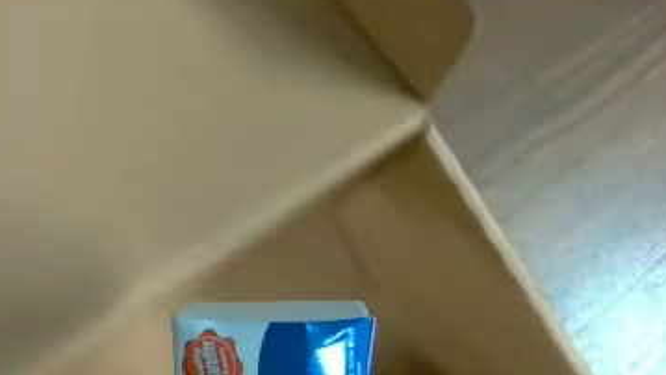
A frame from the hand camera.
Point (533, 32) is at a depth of 0.292 m.
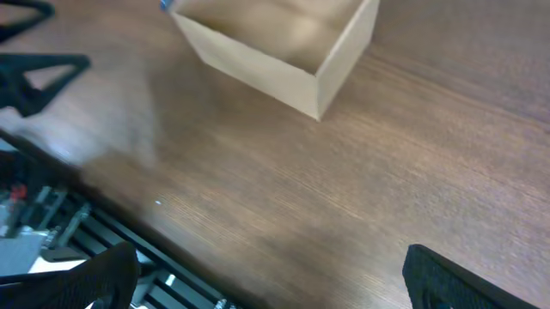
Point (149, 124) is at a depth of 0.402 m.
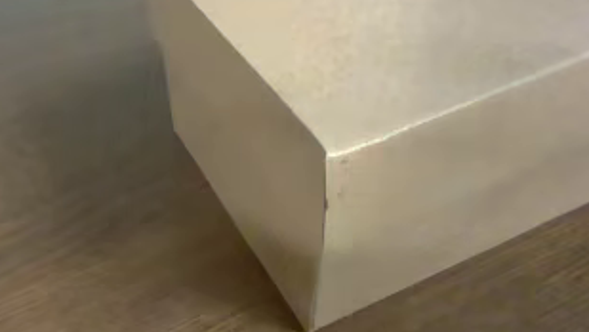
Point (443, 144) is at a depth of 0.188 m.
